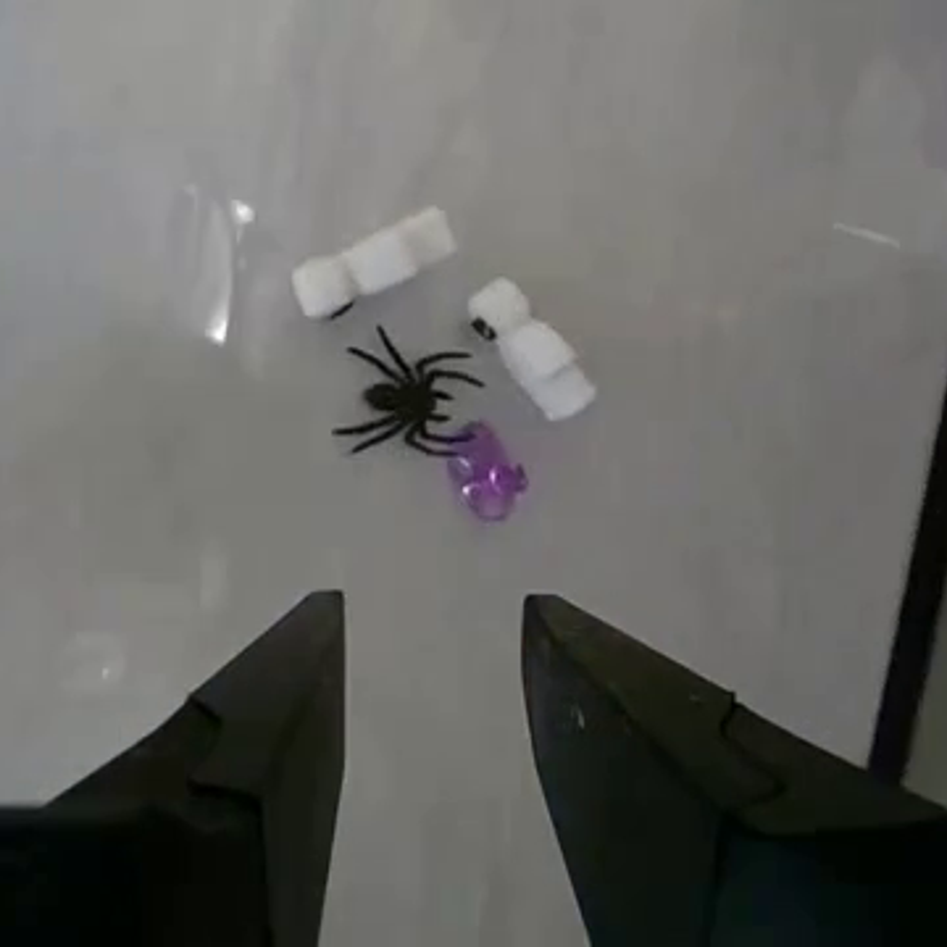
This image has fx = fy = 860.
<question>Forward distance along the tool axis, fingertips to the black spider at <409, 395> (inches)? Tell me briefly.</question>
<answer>4 inches.</answer>
